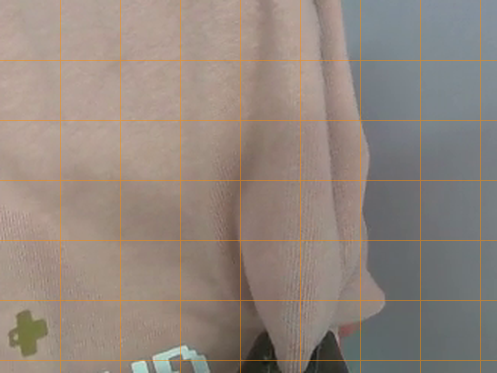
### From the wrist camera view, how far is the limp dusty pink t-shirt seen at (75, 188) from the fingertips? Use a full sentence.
The Euclidean distance from the gripper fingertips to the limp dusty pink t-shirt seen at (75, 188) is 70 mm.

